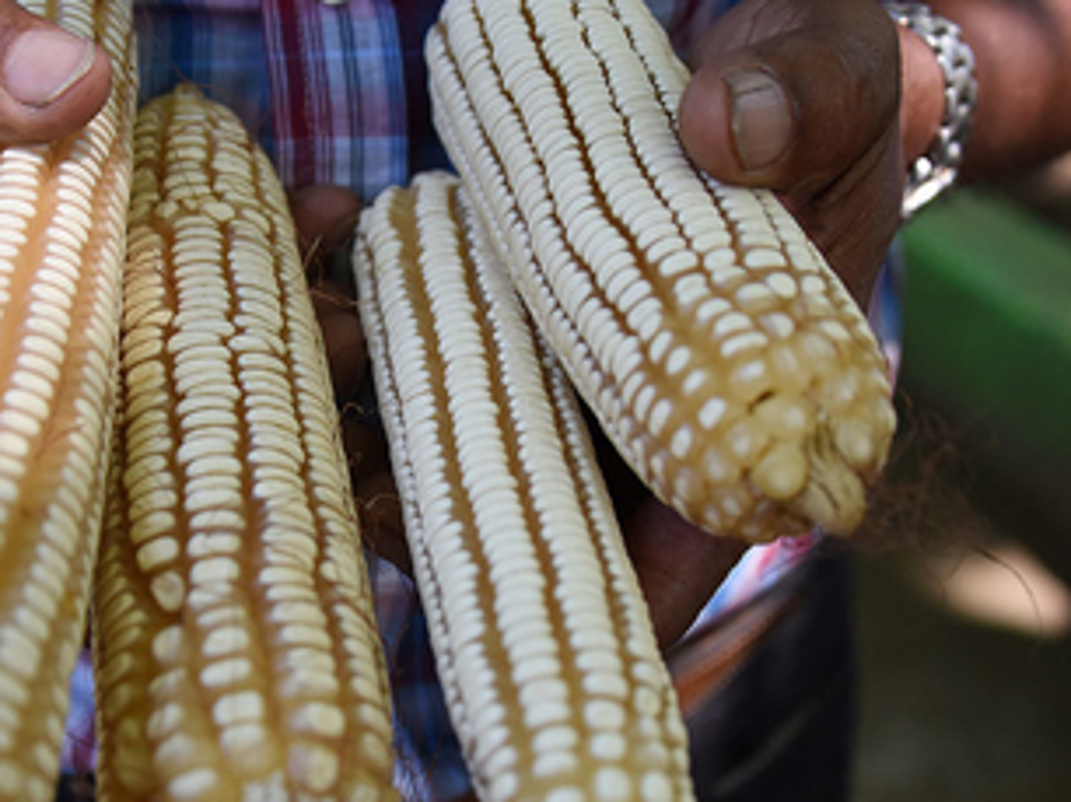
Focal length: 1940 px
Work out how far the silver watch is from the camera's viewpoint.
48.9 centimeters
